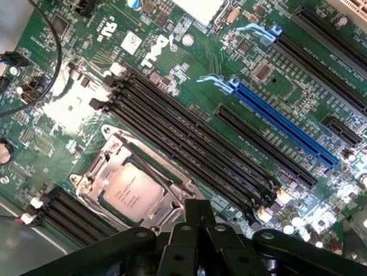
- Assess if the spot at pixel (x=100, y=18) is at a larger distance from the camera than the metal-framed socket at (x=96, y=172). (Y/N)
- N.
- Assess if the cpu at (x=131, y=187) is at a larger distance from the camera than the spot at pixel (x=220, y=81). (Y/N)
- Y.
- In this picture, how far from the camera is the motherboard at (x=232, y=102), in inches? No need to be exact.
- 8 in.
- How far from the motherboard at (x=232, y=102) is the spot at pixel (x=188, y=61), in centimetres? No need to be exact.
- 4 cm.
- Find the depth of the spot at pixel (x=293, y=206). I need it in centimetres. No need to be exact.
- 22 cm.
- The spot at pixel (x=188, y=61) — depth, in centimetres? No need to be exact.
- 20 cm.
